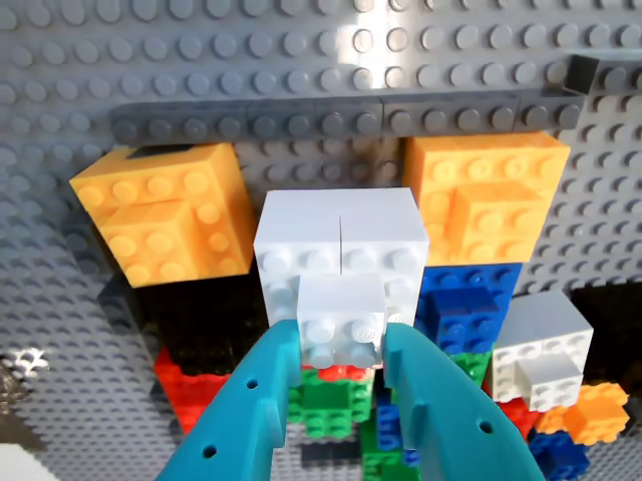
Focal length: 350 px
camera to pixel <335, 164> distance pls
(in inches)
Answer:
3.6 inches.
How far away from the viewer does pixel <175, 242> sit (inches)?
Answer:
2.8 inches.
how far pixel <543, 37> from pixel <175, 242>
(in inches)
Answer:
3.6 inches.
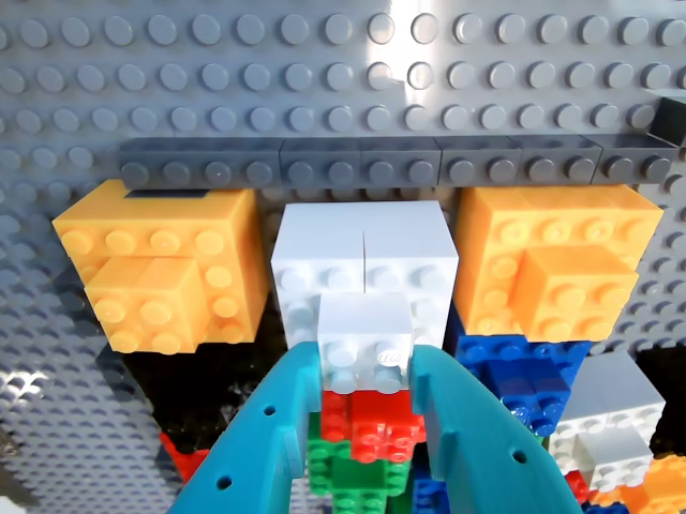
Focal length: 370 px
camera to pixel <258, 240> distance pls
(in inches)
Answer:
3.2 inches.
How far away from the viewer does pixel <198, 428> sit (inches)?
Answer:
3.4 inches.
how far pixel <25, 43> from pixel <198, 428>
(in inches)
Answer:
3.3 inches.
